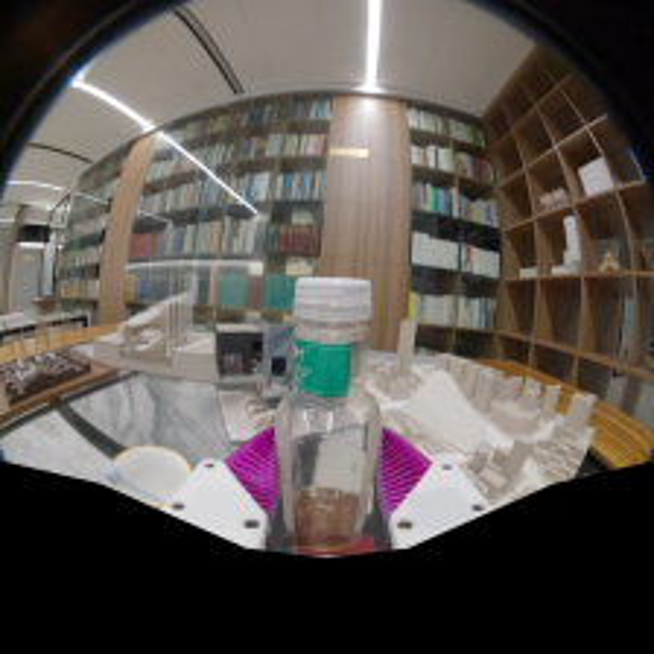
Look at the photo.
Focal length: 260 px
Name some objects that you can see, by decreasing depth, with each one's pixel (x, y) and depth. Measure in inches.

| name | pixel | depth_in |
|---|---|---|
| book | [232, 290] | 84.7 |
| book | [255, 281] | 83.9 |
| book | [278, 293] | 83.3 |
| wooden bookshelf | [232, 199] | 81.3 |
| wooden bookshelf | [454, 308] | 79.9 |
| white architectural model | [156, 340] | 26.5 |
| white bowl | [159, 471] | 7.6 |

